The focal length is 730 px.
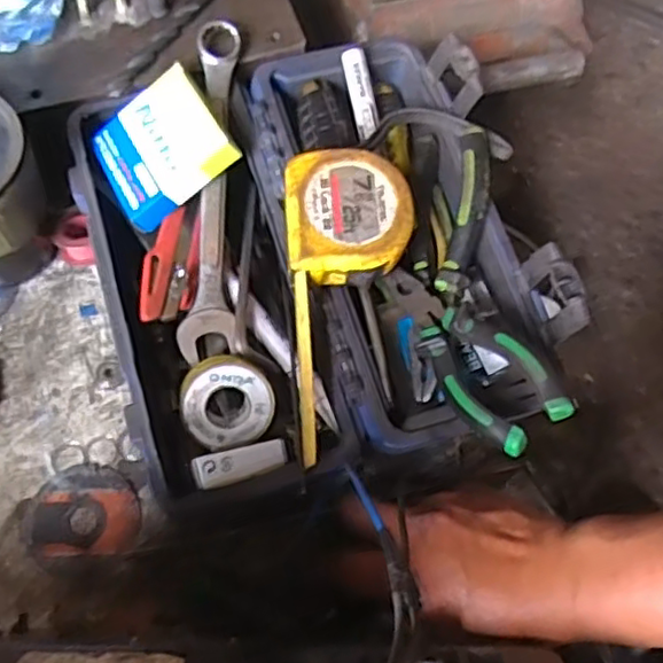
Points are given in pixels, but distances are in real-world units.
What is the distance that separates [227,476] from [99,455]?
0.103 m

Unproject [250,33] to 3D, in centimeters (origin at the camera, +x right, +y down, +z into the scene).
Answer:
(-5.4, -20.0, 48.9)

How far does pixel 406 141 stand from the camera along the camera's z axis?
0.497 meters

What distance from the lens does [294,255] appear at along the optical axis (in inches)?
15.68

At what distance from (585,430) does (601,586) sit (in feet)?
1.460

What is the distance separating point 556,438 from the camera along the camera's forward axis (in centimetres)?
76.8

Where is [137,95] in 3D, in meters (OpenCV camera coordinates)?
(-0.124, -0.150, 0.463)

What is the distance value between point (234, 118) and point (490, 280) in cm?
19.4

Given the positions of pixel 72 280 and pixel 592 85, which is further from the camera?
pixel 592 85

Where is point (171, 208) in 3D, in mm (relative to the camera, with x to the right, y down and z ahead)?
(-98, -75, 445)

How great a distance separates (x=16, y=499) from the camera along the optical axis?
1.452 feet

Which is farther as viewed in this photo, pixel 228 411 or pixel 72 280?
pixel 72 280

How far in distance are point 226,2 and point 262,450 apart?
0.304 m

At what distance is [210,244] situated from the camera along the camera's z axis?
449mm

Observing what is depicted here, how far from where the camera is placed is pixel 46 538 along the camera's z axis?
0.433 meters

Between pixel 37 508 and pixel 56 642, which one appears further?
pixel 37 508

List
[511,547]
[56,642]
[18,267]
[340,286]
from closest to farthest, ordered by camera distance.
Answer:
[56,642]
[511,547]
[340,286]
[18,267]

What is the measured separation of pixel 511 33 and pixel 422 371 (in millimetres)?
347

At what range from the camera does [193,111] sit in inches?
17.40

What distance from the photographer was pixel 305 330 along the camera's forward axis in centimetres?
39.5

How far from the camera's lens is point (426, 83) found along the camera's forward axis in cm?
49.5

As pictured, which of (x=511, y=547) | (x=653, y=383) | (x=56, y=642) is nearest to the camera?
(x=56, y=642)

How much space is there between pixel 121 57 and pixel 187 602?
342mm
